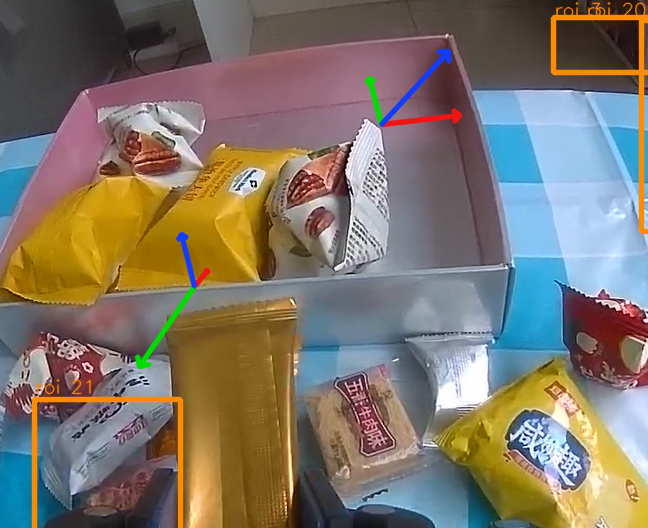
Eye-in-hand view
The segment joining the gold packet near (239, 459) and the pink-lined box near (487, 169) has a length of 7.8 inches.
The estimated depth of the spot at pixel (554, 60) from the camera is 40.2 inches.
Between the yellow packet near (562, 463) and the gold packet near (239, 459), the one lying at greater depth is the yellow packet.
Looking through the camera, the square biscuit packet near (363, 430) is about 8.8 inches away.
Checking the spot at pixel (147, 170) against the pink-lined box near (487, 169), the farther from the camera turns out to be the spot at pixel (147, 170).
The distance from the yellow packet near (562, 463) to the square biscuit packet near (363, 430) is 2.9 inches.
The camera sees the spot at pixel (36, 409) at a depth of 9.8 inches.
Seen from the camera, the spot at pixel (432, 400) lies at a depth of 9.3 inches.
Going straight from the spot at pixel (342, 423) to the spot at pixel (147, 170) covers 7.6 inches.
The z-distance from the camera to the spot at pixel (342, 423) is 8.9 inches.
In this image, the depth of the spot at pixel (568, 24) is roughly 43.6 inches.
